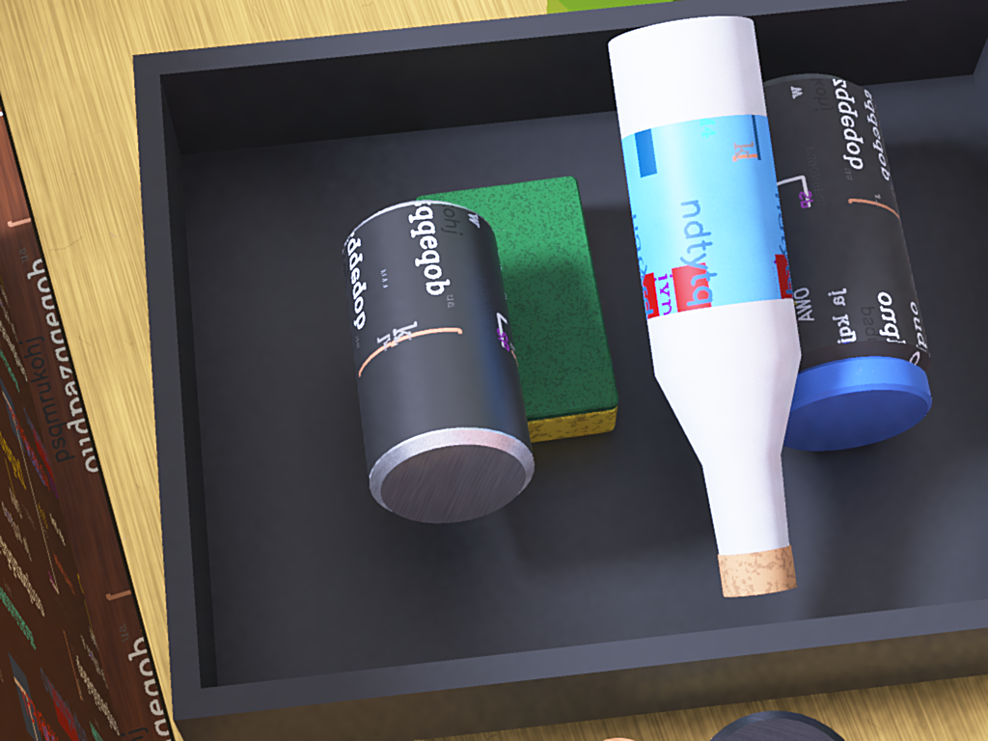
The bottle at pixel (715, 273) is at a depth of 86.6 cm.
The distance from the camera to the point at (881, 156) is 95.3 cm.
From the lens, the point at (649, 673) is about 86.1 cm away.
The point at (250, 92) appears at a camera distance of 97.7 cm.
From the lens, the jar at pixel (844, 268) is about 91.4 cm away.
